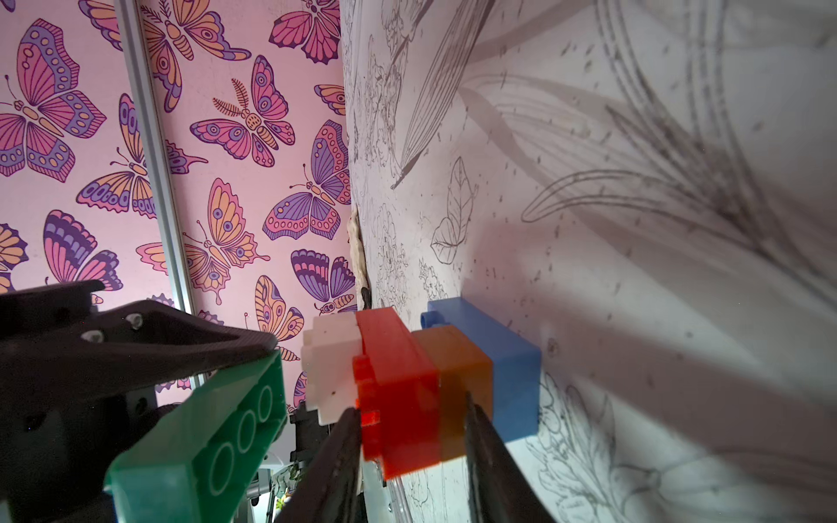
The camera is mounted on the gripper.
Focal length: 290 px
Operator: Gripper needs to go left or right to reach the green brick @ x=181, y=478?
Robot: left
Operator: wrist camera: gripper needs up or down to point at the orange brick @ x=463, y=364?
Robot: up
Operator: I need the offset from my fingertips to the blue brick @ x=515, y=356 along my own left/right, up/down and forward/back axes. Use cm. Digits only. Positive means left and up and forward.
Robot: (-3.5, 1.4, 1.3)
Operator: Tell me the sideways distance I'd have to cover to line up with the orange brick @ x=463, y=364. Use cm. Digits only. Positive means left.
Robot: -1.6
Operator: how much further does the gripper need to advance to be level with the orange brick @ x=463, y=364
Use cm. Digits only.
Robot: 0.9
